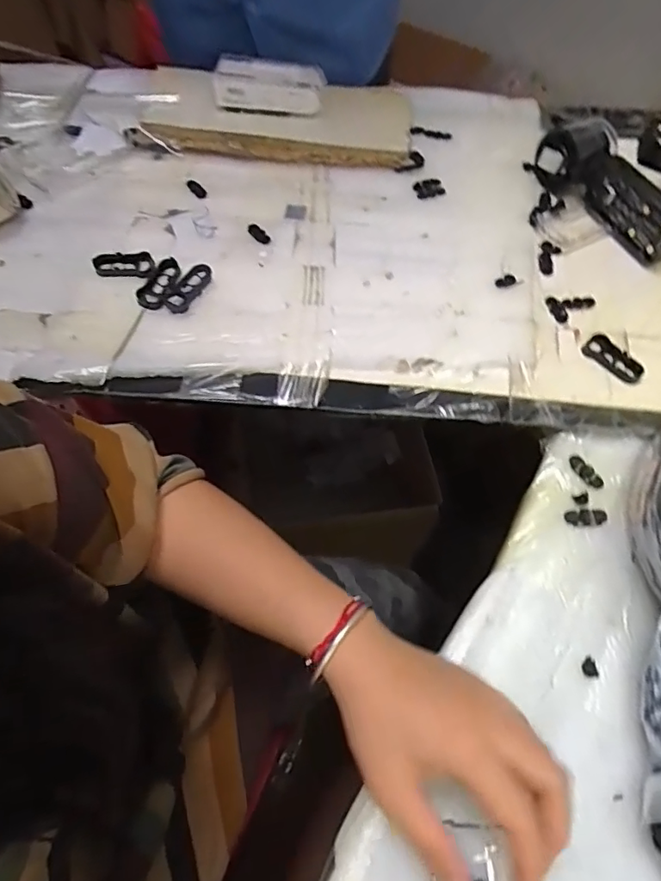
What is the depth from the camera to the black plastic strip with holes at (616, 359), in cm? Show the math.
Edge pixels: (586, 340), (641, 378)
Actual size across the view ≈ 5.5 cm
Size in the image = sqrt((641 - 586)^2 + (378 - 340)^2) = 67 px
Focal length ≈ 540 px
Distance from the camera = focal length * actual size / size in the image = 540 * 5.5 / 67 = 44.3 cm
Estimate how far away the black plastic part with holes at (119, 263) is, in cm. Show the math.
Edge pixels: (92, 265), (155, 265)
Actual size across the view ≈ 5.4 cm
Size in the image = 155 - 92 = 63 px
Distance from the camera = focal length * actual size / size in the image = 540 * 5.4 / 63 = 46.3 cm
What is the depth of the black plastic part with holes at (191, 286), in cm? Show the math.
Edge pixels: (208, 266), (169, 311)
Actual size across the view ≈ 5.1 cm
Size in the image = sqrt((208 - 169)^2 + (311 - 266)^2) = 60 px
Distance from the camera = focal length * actual size / size in the image = 540 * 5.1 / 60 = 45.9 cm
